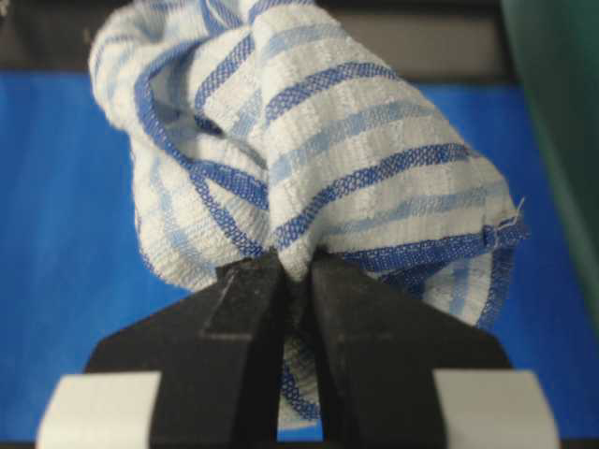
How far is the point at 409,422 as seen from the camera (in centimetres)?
7.6

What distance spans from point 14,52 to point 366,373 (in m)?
0.726

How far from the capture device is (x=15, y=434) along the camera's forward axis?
0.476 metres

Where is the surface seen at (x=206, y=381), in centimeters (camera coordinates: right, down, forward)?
(-1.1, 1.9, 7.8)

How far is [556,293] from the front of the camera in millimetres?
591

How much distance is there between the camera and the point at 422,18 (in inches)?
30.13

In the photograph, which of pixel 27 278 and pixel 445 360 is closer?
pixel 445 360

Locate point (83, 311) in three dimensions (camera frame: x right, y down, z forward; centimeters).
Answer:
(-18.7, 6.9, 53.7)

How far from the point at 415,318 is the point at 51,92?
0.652 meters

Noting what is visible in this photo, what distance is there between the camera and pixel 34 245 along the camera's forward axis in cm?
56.4

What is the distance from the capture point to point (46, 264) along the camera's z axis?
0.555m

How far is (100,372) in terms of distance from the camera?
0.079 metres

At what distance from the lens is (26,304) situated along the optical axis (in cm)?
53.5

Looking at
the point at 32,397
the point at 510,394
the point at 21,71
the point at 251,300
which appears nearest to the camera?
the point at 510,394

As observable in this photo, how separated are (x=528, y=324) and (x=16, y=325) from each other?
0.463m

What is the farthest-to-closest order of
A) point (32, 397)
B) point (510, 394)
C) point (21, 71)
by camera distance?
1. point (21, 71)
2. point (32, 397)
3. point (510, 394)

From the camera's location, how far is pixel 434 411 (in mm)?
76

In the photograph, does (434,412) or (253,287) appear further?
(253,287)

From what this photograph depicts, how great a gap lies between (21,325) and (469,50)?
0.584 metres

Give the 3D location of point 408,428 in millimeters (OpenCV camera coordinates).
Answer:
(14, 25, 76)

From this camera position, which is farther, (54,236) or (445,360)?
(54,236)

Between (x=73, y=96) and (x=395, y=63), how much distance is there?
36.8 cm

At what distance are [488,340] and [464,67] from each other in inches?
27.50
